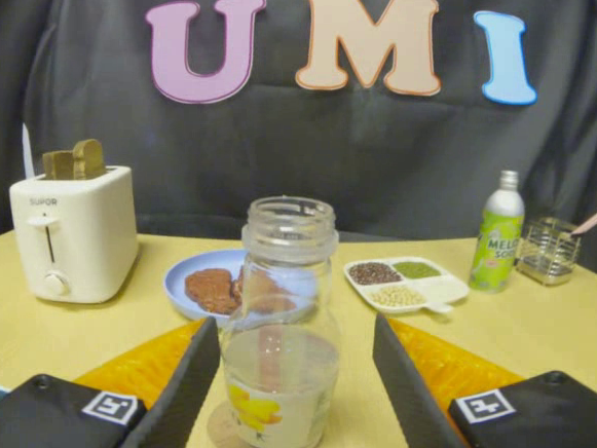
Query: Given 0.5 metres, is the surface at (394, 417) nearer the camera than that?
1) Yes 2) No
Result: 1)
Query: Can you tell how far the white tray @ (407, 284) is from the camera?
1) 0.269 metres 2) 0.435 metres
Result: 2)
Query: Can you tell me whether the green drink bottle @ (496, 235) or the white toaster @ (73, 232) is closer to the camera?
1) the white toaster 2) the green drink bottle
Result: 1)
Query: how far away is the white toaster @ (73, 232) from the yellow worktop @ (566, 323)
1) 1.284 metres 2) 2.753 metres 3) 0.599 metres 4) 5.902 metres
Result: 3)
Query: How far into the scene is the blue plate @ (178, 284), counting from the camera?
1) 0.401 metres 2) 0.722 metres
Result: 1)
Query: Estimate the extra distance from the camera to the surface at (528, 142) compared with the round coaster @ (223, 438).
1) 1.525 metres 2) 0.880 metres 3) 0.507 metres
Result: 3)
